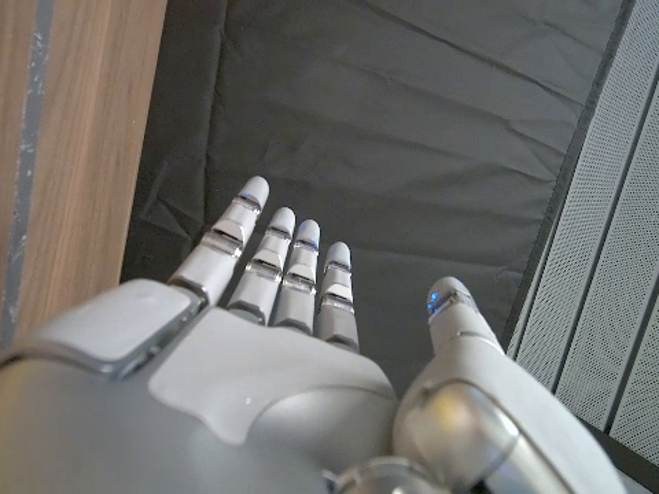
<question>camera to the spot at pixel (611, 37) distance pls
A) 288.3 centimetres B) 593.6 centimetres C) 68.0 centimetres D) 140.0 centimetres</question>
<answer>C)</answer>
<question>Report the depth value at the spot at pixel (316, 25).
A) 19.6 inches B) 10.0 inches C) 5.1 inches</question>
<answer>A)</answer>
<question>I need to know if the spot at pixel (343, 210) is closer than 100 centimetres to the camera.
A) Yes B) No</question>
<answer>A)</answer>
